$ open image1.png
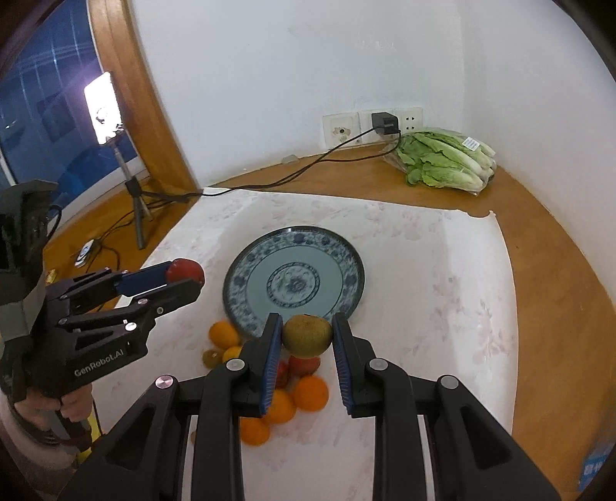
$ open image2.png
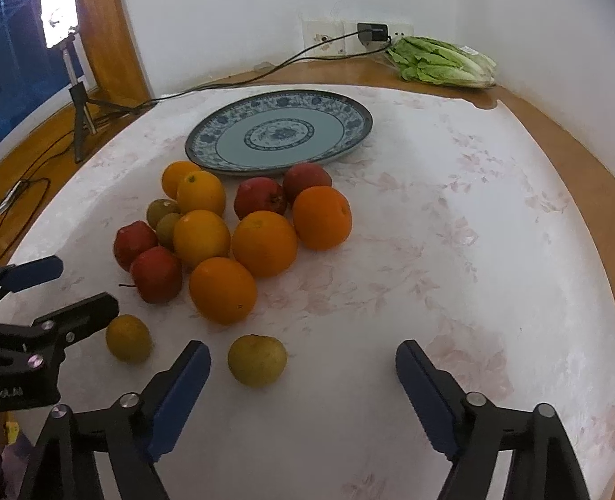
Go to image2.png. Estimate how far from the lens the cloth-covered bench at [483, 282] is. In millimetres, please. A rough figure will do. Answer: 139
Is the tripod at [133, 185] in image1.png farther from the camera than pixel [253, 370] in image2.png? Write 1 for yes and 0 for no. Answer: 1
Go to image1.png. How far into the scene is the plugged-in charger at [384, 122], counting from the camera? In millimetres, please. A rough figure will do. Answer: 431
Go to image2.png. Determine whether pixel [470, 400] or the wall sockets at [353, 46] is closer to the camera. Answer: pixel [470, 400]
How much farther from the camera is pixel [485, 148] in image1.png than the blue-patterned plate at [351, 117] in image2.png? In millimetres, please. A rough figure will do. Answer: 100
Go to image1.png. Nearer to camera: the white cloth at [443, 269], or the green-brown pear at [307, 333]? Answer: green-brown pear
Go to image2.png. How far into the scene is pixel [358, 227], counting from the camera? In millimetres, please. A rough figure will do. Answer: 172
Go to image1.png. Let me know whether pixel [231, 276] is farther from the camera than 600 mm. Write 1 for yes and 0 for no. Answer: 0
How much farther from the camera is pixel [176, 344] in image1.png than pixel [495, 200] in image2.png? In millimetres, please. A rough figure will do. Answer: 84
